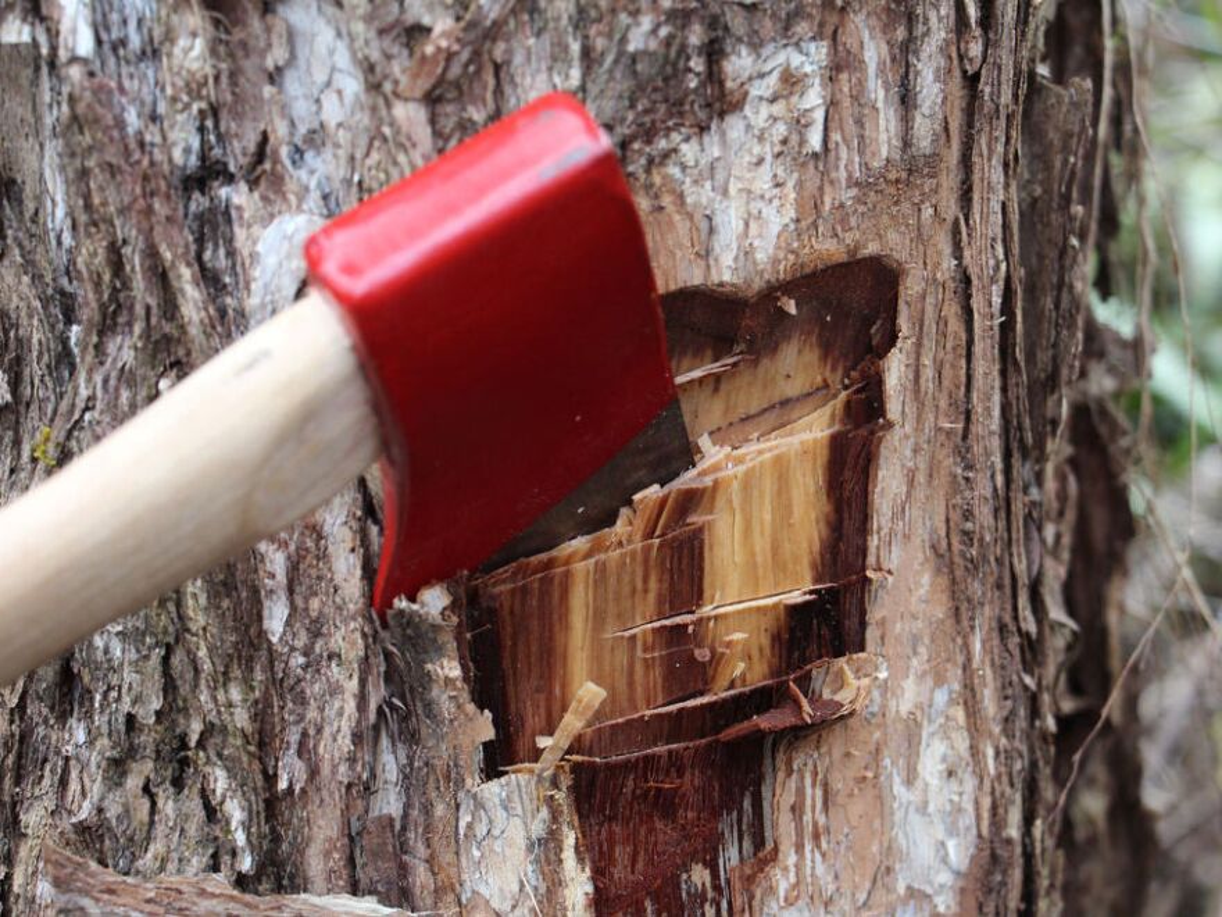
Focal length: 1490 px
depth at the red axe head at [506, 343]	39.7 cm
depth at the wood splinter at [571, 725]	46.0 cm
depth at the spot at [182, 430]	38.2 cm
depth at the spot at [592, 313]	40.4 cm
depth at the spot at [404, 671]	45.7 cm
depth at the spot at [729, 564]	47.0 cm
